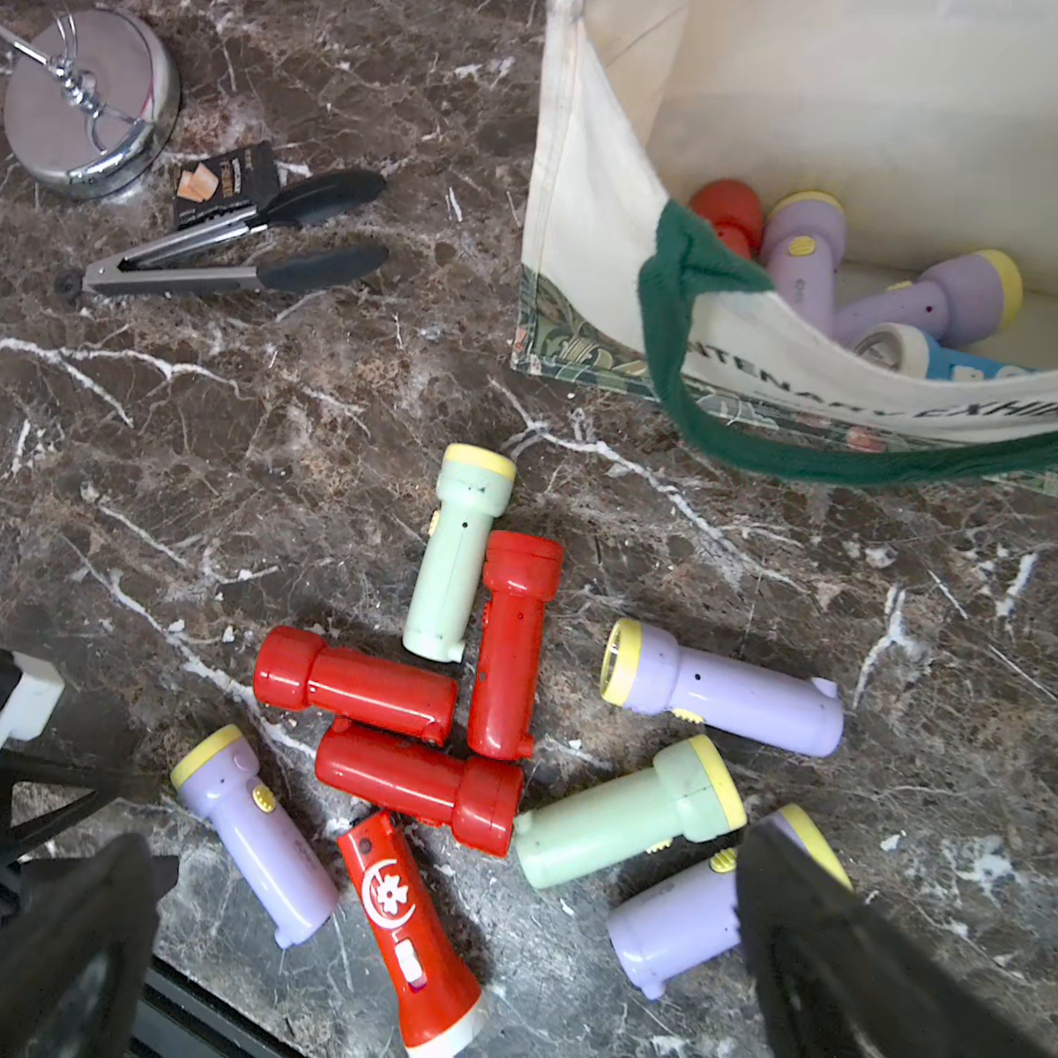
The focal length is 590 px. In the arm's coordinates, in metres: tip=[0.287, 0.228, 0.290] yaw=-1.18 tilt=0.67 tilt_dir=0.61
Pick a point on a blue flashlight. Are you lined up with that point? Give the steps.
Blue flashlight: pixel (928, 358)
Where the gripper would land if lowered straight down: (518, 707)
Gap right in the image ≈ 0.210 m
Gap up in the image ≈ 0.169 m
Image right, in the arm's axes = (cos(yaw), sin(yaw)) = (cos(-1.18), sin(-1.18)) = (0.381, -0.925)
Image up, in the arm's axes = (-sin(yaw), cos(yaw)) = (0.925, 0.381)
Move = gap right × image right + gap up × image up = 0.210 × (0.381, -0.925) + 0.169 × (0.925, 0.381) = (0.236, -0.130) m
New position = tip + move = (0.287, 0.228) + (0.236, -0.130) = (0.523, 0.098) m
Distance to move = √(0.236² + (-0.130)²) = 0.269 m
Lined up (within 0.02 m)? 0.269 ≥ 0.02, so no
